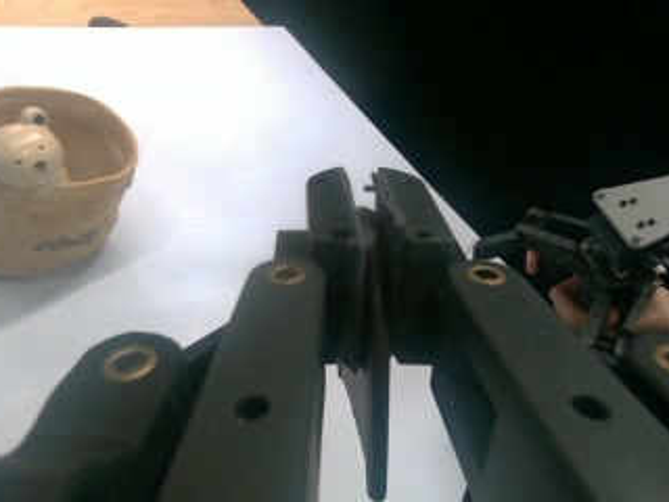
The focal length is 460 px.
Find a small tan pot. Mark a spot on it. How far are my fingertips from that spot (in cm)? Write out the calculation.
Where the fingertips would meet: at (350, 231), depth ≈ 10.8 cm
Small tan pot: at (24, 231), depth ≈ 21.9 cm
Ahead = object depth - fingertip depth = 21.9 - 10.8 = 11.1 cm
Right of the fingertips ≈ -15.4 cm
Down from the fingertips ≈ -0.5 cm
Distance = √(ahead² + right² + down²) = √(11.1² + (-15.4)² + (-0.5)²) = 19.0 cm
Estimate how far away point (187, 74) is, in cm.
44.0
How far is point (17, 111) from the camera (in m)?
0.228
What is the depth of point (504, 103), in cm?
108.4
